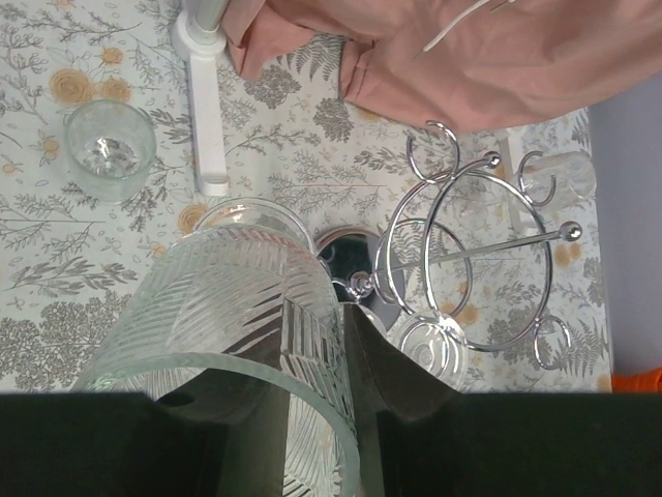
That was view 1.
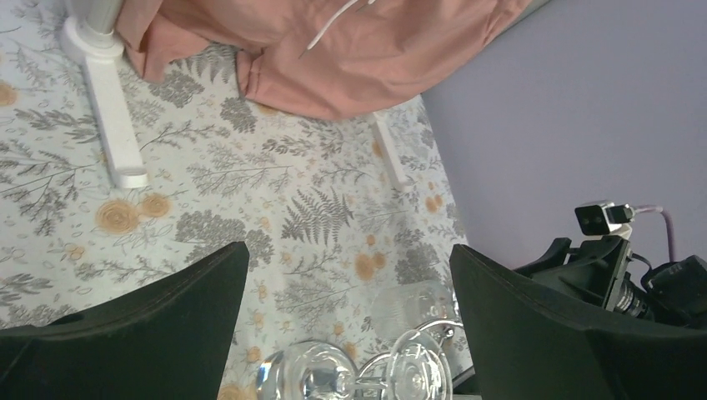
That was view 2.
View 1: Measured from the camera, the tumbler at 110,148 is 0.43 m away.
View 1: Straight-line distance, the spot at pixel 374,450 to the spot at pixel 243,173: 0.47 m.
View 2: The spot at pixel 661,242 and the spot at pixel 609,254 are 0.41 m apart.
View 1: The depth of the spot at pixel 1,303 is 0.39 m.
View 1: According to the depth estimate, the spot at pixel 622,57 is 0.47 m from the camera.
